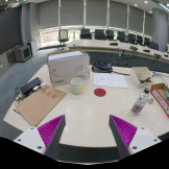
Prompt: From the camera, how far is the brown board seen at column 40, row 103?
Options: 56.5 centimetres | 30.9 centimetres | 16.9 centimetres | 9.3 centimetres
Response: 56.5 centimetres

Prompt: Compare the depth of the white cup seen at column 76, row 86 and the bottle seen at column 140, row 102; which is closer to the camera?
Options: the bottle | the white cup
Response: the bottle

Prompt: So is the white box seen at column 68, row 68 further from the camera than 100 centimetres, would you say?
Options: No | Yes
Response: No

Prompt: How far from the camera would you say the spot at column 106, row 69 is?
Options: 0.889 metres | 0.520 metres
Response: 0.889 metres

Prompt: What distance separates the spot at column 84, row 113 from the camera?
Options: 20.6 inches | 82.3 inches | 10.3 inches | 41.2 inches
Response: 20.6 inches

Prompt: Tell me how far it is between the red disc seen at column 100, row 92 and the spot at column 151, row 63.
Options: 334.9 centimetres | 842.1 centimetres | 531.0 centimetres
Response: 334.9 centimetres

